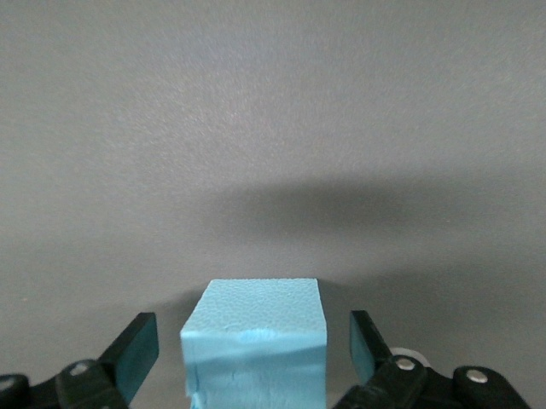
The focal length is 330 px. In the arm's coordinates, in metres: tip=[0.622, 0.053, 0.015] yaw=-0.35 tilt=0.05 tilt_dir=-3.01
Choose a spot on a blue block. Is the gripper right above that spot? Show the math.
Blue block: at (257, 340)
Going straight down, the gripper lands at: (254, 333)
Error right in the image ≈ 0.005 m
Error up in the image ≈ 0.018 m, ignoring height (the point only appears below the landing spot because of the viewpoint)
Image right, in the arm's axes = (cos(yaw), sin(yaw)) = (cos(-0.35), sin(-0.35)) = (0.939, -0.343)
Image up, in the arm's axes = (-sin(yaw), cos(yaw)) = (0.343, 0.939)
Move = error right * image right + error up * image up = 0.005 * (0.939, -0.343) + 0.018 * (0.343, 0.939) = (0.011, 0.015) m
Target = tip + move = (0.622, 0.053) + (0.011, 0.015) = (0.633, 0.068) m
Distance to move = sqrt(0.011^2 + 0.015^2) = 0.019 m
Lined up (within 0.02 m)? 0.019 < 0.02, so yes
